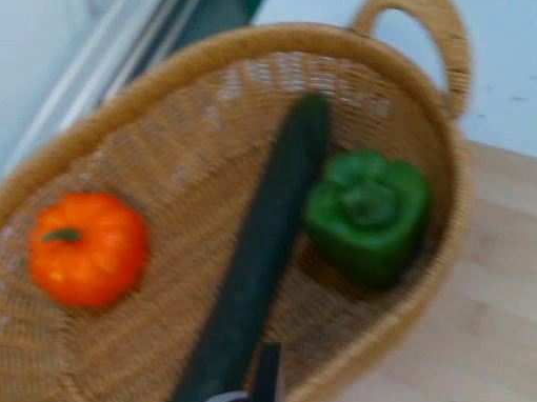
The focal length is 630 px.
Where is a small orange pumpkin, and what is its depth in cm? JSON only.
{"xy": [86, 246], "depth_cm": 42.7}
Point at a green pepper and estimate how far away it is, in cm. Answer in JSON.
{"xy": [368, 213], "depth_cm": 37.0}
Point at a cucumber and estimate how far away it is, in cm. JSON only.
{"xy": [255, 272], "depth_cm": 39.9}
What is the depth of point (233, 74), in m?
0.48
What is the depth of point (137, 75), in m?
0.62
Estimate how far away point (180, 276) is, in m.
0.46
